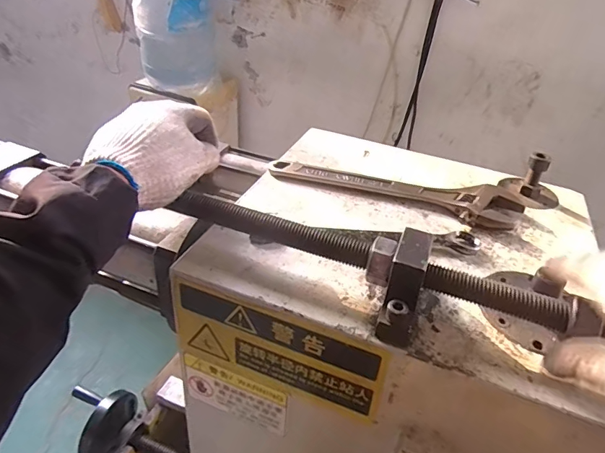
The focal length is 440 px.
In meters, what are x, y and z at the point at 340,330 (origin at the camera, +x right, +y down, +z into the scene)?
(0.031, 0.080, 0.359)

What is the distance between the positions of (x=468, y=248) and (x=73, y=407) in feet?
5.422

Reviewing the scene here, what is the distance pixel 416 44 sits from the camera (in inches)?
56.79

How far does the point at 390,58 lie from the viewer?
1.512m

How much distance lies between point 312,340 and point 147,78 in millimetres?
1505

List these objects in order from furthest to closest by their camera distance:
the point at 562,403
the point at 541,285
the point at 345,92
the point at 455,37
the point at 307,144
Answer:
the point at 345,92, the point at 455,37, the point at 307,144, the point at 541,285, the point at 562,403

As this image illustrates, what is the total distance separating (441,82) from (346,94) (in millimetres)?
360

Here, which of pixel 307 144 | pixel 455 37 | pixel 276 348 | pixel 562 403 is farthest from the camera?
pixel 455 37

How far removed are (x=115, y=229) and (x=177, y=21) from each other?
4.181 feet

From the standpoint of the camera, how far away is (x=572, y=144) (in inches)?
56.11

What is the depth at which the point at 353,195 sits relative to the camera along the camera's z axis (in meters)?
0.510

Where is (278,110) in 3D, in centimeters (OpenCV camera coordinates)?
(-9.9, -48.7, 181.3)

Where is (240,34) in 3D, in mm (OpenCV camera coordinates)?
(-250, -777, 1718)

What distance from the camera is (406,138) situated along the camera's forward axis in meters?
1.623

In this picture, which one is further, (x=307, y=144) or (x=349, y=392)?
(x=307, y=144)

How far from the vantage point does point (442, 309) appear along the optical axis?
38.0 centimetres

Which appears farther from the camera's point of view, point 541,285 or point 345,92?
point 345,92

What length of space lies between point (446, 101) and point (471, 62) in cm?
15.2

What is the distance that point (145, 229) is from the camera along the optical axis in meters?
0.503

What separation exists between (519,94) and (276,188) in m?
1.266

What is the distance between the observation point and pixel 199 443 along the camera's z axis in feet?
1.874

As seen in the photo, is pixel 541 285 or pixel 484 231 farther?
pixel 484 231

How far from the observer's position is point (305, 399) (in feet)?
1.407
